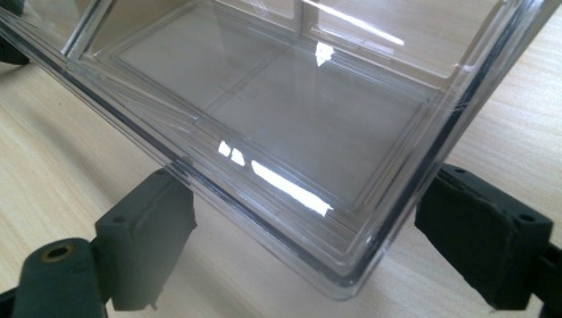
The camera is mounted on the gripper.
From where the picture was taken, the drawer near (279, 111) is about 198mm away.
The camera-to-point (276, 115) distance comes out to 196mm.
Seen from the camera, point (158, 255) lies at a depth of 75mm.
